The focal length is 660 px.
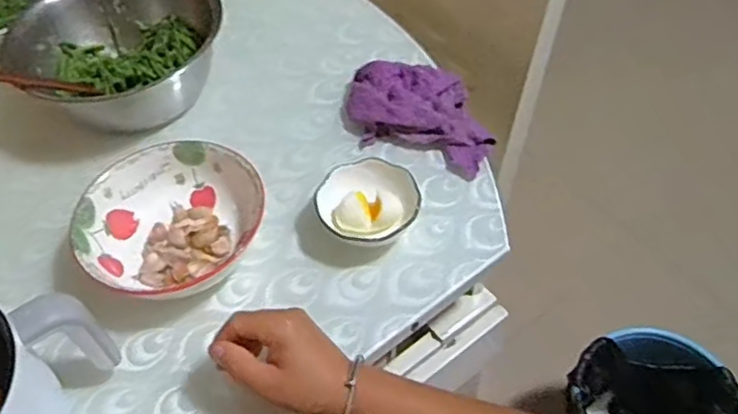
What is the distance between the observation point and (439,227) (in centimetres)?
67.2

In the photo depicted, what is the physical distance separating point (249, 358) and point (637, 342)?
0.777 m

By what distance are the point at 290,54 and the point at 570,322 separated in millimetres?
866

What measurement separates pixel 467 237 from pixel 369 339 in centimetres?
14.2

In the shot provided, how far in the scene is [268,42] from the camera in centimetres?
86.8

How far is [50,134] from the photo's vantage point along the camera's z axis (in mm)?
776

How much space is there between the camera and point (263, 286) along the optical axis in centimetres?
63.5

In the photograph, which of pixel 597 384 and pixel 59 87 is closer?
pixel 59 87

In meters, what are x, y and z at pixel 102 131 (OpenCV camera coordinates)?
(-0.313, -0.089, 0.777)

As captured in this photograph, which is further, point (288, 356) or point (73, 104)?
point (73, 104)

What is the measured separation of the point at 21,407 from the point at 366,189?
0.351 metres

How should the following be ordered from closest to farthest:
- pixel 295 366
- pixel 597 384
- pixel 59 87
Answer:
pixel 295 366, pixel 59 87, pixel 597 384

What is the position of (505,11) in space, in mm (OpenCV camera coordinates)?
(186, -266, 901)

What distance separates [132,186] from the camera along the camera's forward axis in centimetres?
67.0

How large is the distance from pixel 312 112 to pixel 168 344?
0.321 metres

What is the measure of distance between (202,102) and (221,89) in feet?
0.095

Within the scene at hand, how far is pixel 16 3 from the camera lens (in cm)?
88.0

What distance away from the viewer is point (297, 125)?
0.780 meters

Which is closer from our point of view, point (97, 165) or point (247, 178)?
point (247, 178)

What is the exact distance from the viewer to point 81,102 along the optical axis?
74.5 centimetres

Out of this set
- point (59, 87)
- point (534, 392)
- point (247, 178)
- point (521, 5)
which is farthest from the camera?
point (534, 392)

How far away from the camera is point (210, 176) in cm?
68.3

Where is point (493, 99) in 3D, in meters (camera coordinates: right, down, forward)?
(0.186, -0.161, 0.988)
